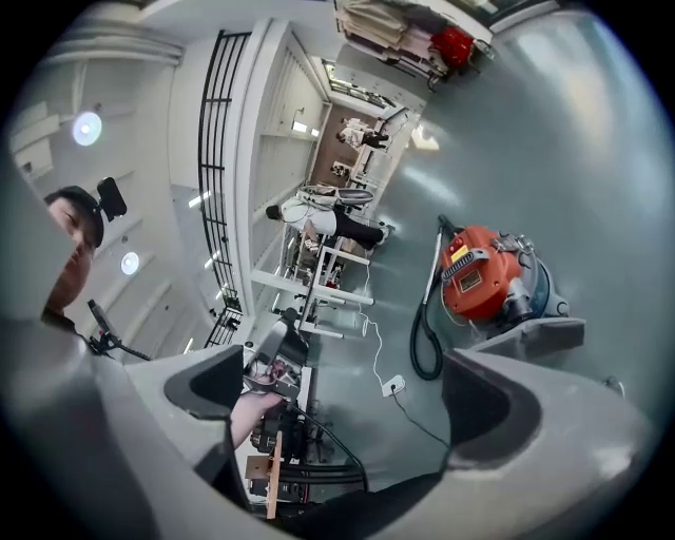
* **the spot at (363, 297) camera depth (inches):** 66.1
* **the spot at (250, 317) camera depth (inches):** 187.7
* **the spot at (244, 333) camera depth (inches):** 170.6
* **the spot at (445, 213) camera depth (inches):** 38.7
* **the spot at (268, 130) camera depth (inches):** 83.9
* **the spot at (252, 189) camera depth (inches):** 98.0
